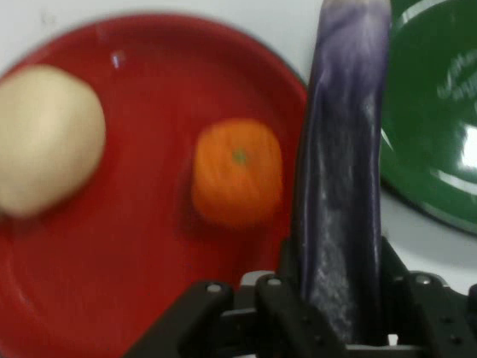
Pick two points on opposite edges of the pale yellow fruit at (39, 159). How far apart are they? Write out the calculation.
Physical size: about 8.8 cm
Endpoints: (39, 66), (39, 213)
Size in pixels = 213 - 66 = 147 px
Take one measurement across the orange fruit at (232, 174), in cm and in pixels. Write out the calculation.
Physical size: about 5.0 cm
Endpoints: (192, 174), (282, 174)
Size in pixels = 282 - 192 = 90 px
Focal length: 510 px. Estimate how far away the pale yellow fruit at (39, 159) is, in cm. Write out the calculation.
Depth = focal length * physical size / size in pixels = 510 * 8.8 / 147 = 30.5 cm
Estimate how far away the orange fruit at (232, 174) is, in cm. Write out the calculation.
Depth = focal length * physical size / size in pixels = 510 * 5.0 / 90 = 28.3 cm
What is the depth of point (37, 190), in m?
0.301
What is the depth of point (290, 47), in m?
0.360
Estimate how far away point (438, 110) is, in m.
0.331
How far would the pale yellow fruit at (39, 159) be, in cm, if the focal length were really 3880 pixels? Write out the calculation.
Depth = focal length * physical size / size in pixels = 3880 * 8.8 / 147 = 232.3 cm
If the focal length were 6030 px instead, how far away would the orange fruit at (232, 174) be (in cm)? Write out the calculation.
Depth = focal length * physical size / size in pixels = 6030 * 5.0 / 90 = 335.0 cm
